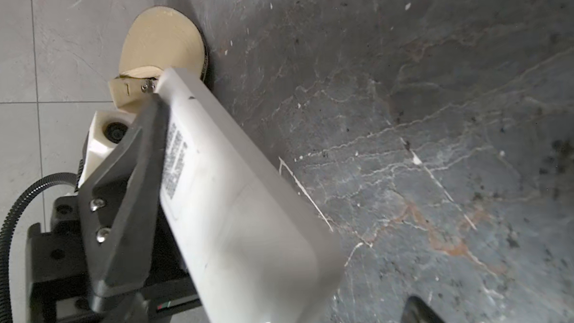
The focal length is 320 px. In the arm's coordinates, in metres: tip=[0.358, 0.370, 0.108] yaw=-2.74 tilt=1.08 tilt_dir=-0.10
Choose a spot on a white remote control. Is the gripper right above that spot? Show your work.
White remote control: at (232, 226)
Spot straight below the gripper: (271, 309)
Error right in the image ~ -0.015 m
Error up in the image ~ 0.019 m
Image right, in the arm's axes = (cos(yaw), sin(yaw)) = (cos(-2.74), sin(-2.74)) = (-0.920, -0.391)
Image up, in the arm's axes = (-sin(yaw), cos(yaw)) = (0.391, -0.920)
Move = error right * image right + error up * image up = -0.015 * (-0.920, -0.391) + 0.019 * (0.391, -0.920) = (0.021, -0.012) m
Goal = tip + move = (0.358, 0.370) + (0.021, -0.012) = (0.379, 0.358) m
Distance to move = sqrt(0.021**2 + (-0.012)**2) = 0.024 m
Lined up (within 0.02 m)? 0.024 >= 0.02, so no
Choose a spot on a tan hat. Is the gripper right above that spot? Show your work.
Tan hat: at (158, 42)
Spot straight below the gripper: (271, 309)
Error right in the image ~ -0.350 m
Error up in the image ~ 0.141 m
Image right, in the arm's axes = (cos(yaw), sin(yaw)) = (cos(-2.74), sin(-2.74)) = (-0.920, -0.391)
Image up, in the arm's axes = (-sin(yaw), cos(yaw)) = (0.391, -0.920)
Move = error right * image right + error up * image up = -0.350 * (-0.920, -0.391) + 0.141 * (0.391, -0.920) = (0.377, 0.007) m
Goal = tip + move = (0.358, 0.370) + (0.377, 0.007) = (0.735, 0.377) m
Distance to move = sqrt(0.377**2 + 0.007**2) = 0.377 m
Lined up (within 0.02 m)? 0.377 >= 0.02, so no
